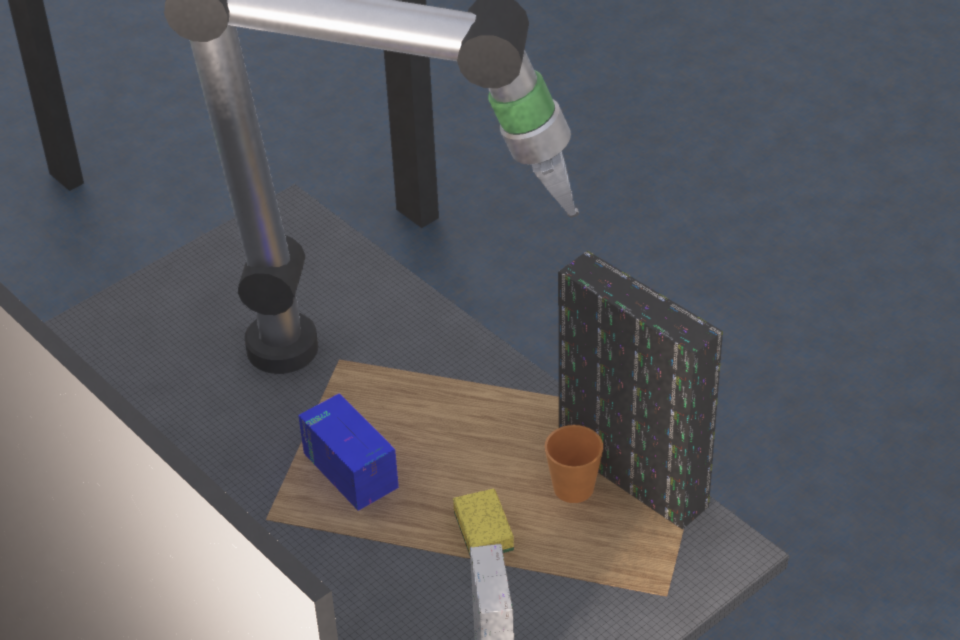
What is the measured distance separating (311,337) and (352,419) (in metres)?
0.22

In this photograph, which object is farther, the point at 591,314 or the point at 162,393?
the point at 162,393

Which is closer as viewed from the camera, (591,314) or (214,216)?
(591,314)

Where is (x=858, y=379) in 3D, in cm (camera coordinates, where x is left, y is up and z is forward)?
(-75.8, -11.9, 377.7)

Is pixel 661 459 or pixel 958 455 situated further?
pixel 958 455

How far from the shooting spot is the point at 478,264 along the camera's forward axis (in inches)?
160.03

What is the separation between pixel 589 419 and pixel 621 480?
9.4cm

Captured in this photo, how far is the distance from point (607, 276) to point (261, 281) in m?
0.51

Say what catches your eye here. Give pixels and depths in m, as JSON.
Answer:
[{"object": "sponge", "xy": [483, 520], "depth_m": 2.397}, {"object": "cup", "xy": [573, 461], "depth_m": 2.473}]

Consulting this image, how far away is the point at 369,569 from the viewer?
7.816 feet

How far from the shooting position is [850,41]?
4.62 meters

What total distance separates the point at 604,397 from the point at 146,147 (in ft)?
7.48

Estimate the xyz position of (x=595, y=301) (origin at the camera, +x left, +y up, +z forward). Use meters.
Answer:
(-0.140, 0.022, 2.284)

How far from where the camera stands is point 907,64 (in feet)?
14.91

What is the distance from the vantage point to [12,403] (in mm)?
2130

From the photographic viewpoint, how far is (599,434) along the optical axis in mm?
2435

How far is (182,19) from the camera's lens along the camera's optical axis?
2.25 meters

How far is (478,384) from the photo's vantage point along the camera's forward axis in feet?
8.58
